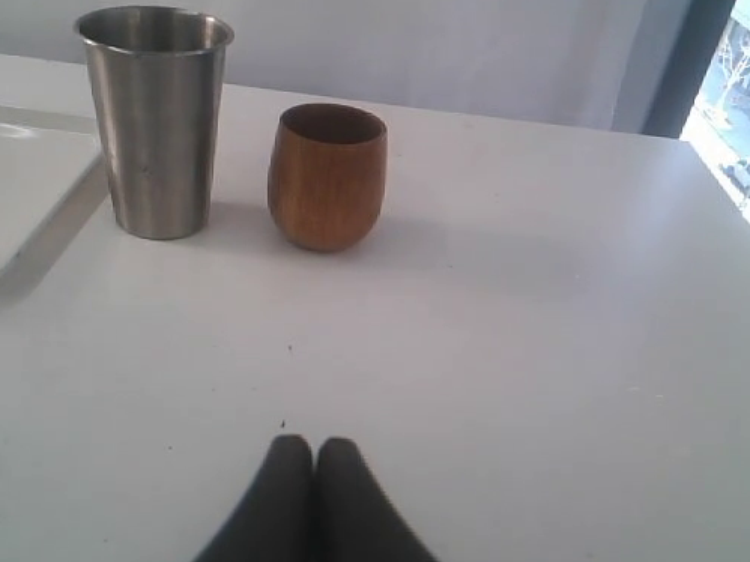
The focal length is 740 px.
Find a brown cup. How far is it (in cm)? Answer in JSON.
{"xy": [329, 160], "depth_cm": 44.2}
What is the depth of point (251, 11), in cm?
72.4
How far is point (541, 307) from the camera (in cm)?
46.1
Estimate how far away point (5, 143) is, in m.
0.585
